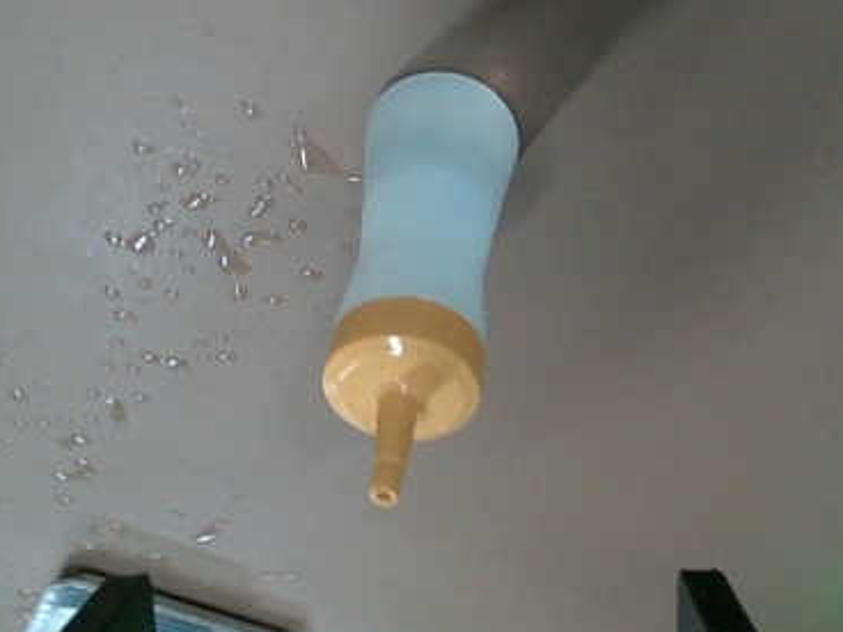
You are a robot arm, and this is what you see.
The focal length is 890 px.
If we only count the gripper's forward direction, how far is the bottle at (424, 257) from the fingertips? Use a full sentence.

The fingertips would draw level with the bottle at (424, 257) after a forward move of 15.6 cm.

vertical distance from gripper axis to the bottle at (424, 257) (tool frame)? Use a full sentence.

Looking through the wrist camera, the vertical separation between the gripper's forward line and the bottle at (424, 257) is 4.3 cm up.

